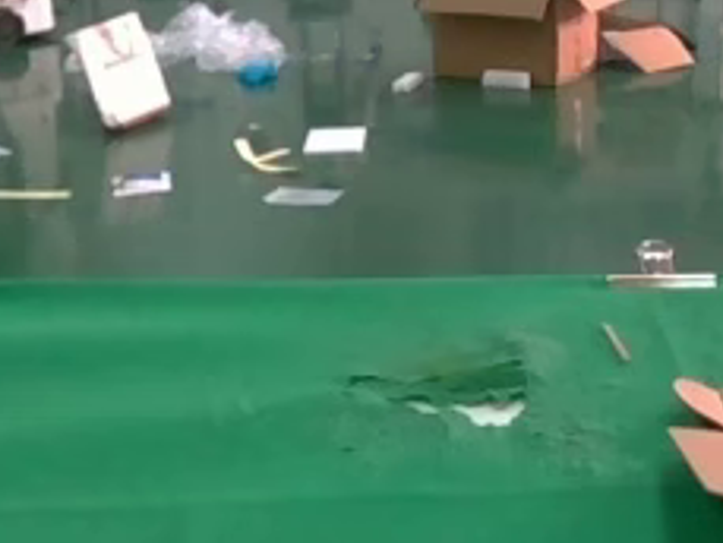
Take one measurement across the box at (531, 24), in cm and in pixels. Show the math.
Actual span ≈ 55.0 cm
Opposite edges: (431, 26), (598, 23)
Apparent span = sqrt((598 - 431)^2 + (26 - 23)^2) = 167 px
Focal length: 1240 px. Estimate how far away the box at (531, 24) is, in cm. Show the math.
Distance = focal length * actual span / apparent span = 1240 * 55.0 / 167 = 408.4 cm
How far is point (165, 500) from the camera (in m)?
0.57
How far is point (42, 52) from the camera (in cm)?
461.6
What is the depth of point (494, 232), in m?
2.94
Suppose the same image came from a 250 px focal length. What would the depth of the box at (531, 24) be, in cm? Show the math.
Distance = focal length * actual span / apparent span = 250 * 55.0 / 167 = 82.3 cm
